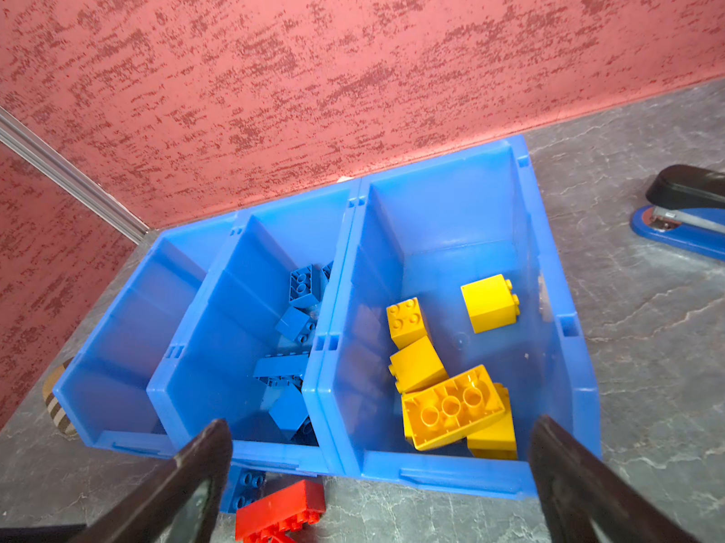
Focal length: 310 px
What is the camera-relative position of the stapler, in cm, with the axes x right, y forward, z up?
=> [26.7, 23.5, 3.6]
